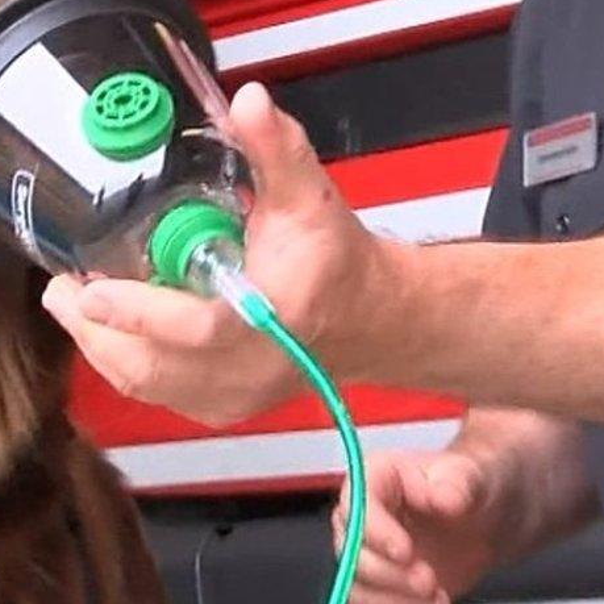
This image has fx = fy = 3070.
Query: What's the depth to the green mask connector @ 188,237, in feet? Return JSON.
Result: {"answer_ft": 3.9}
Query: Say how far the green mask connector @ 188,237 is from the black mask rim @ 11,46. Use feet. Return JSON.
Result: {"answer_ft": 0.5}
